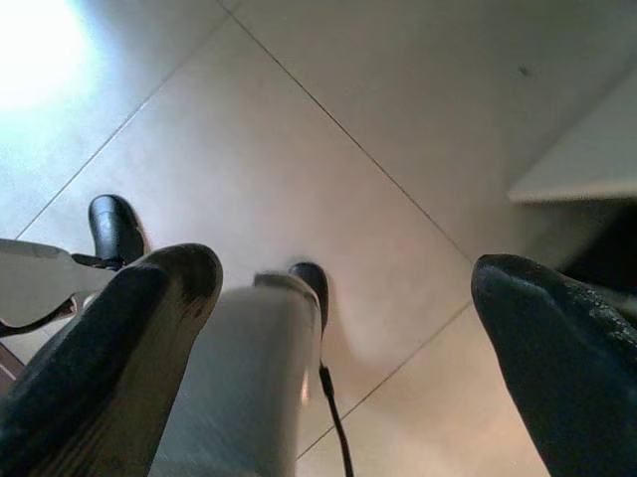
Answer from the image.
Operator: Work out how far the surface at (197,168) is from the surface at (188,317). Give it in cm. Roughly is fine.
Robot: about 59 centimeters
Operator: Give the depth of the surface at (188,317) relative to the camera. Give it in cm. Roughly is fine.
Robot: about 8 centimeters
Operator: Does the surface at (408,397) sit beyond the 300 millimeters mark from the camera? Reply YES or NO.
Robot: YES
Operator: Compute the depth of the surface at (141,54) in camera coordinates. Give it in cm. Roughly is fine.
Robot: about 60 centimeters
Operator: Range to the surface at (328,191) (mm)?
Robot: about 629 millimeters
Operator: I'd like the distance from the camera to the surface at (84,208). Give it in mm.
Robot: about 651 millimeters
